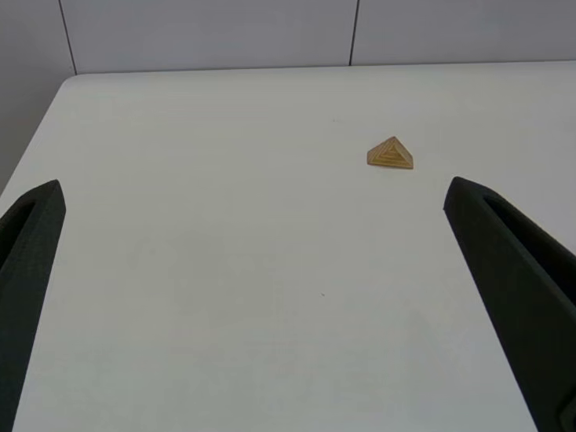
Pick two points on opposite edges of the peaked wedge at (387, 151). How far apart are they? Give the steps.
Physical span ≈ 4.2 cm
Edges: (370, 150), (411, 154)
Apparent span = √((411 - 370)² + (154 - 150)²) = 41 px
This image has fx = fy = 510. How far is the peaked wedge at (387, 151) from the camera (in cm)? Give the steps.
Distance = focal length × physical span / apparent span = 510 × 4.2 / 41 = 52.2 cm
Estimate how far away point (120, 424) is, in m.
0.33
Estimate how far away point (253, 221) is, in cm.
48.0
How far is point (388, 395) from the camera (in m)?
0.34
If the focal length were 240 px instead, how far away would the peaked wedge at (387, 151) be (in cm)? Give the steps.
Distance = focal length × physical span / apparent span = 240 × 4.2 / 41 = 24.6 cm
